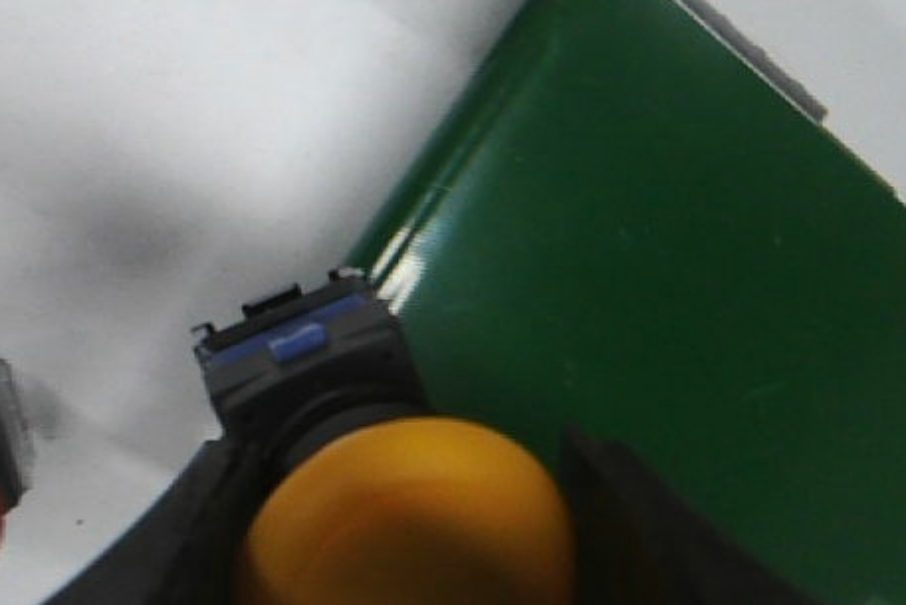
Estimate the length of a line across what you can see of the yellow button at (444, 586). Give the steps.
Physical size: about 3.8 cm
Opposite edges: (234, 586), (571, 586)
Apparent size = 571 - 234 = 337 px
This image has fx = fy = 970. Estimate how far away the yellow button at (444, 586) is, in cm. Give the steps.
Distance = focal length * physical size / apparent size = 970 * 3.8 / 337 = 10.9 cm
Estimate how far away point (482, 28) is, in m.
0.293
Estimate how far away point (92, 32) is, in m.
0.268
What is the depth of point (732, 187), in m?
0.246
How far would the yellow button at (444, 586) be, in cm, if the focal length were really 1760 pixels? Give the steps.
Distance = focal length * physical size / apparent size = 1760 * 3.8 / 337 = 19.8 cm
